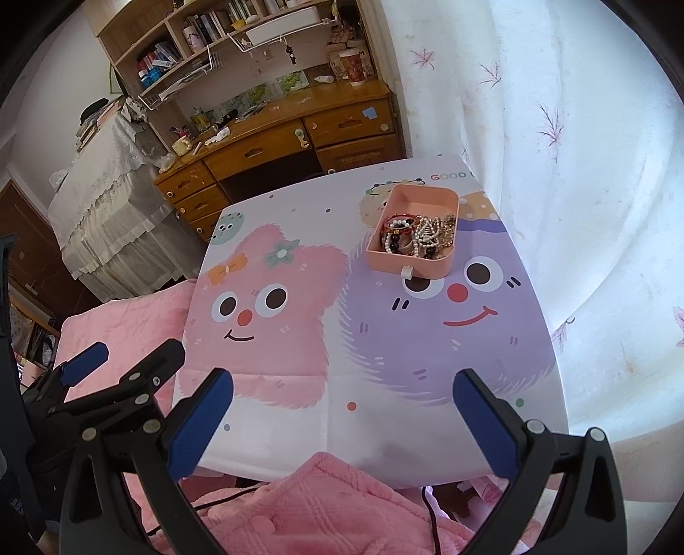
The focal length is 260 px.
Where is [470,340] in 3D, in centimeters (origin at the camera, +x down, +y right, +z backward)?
(6.5, 17.7, -33.3)

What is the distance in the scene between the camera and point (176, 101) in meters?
1.02

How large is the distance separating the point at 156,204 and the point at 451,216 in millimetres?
1450

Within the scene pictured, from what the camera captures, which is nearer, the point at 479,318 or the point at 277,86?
the point at 479,318

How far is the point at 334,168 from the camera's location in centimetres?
103.5

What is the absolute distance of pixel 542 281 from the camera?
1.001 ft

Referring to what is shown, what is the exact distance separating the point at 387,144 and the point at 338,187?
20.90 inches

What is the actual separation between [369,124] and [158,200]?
45.85 inches

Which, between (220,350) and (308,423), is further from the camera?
(220,350)

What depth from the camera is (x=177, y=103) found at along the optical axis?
1.03m

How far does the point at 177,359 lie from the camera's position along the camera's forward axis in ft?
0.43

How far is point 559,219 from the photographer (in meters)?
0.22

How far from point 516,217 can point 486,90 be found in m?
0.24

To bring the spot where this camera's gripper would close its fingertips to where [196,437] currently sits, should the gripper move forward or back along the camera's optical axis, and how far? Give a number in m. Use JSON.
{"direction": "back", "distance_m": 0.056}

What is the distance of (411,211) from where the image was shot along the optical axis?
0.48 metres

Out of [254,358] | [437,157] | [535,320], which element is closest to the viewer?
[535,320]

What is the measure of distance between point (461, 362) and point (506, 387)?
0.07m

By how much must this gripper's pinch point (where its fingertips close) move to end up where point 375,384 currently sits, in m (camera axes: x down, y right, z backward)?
(0.087, 0.043, -0.211)

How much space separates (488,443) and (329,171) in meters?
1.14

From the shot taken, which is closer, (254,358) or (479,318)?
(479,318)

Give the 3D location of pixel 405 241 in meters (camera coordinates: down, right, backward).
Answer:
(-0.087, 0.103, -0.420)

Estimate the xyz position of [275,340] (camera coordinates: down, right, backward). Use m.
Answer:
(0.077, -0.113, -0.418)

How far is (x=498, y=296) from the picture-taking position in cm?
35.1

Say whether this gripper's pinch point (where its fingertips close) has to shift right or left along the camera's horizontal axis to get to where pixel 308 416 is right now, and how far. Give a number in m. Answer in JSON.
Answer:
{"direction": "left", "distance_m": 0.050}

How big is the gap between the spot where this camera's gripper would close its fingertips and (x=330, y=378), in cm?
24.8

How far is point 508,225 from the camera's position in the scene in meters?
0.38

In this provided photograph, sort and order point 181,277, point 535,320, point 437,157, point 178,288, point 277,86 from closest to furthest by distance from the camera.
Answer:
point 535,320
point 437,157
point 178,288
point 277,86
point 181,277
